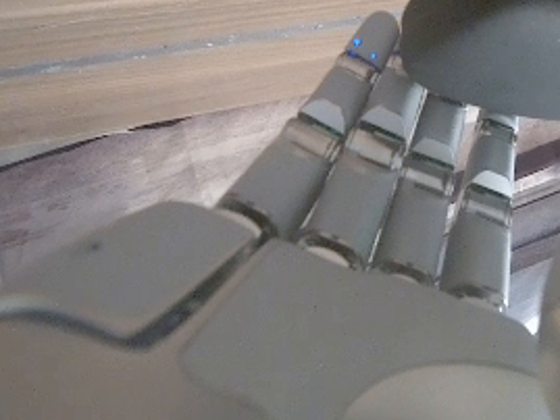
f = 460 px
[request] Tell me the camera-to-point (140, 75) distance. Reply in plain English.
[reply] From the viewpoint of this photo, point (140, 75) is 41.9 cm away.
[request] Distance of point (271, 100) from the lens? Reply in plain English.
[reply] Looking through the camera, point (271, 100) is about 61.2 cm away.
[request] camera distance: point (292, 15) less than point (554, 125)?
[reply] yes
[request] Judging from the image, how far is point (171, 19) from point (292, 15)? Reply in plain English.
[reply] The vector from point (171, 19) to point (292, 15) has a length of 7.5 cm.
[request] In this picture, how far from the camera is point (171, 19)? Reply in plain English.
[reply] Point (171, 19) sits 31.2 cm from the camera.
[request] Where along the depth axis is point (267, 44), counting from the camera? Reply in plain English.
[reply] Point (267, 44) appears at a camera distance of 38.7 cm.
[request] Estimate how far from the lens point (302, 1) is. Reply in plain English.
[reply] Point (302, 1) appears at a camera distance of 30.4 cm.
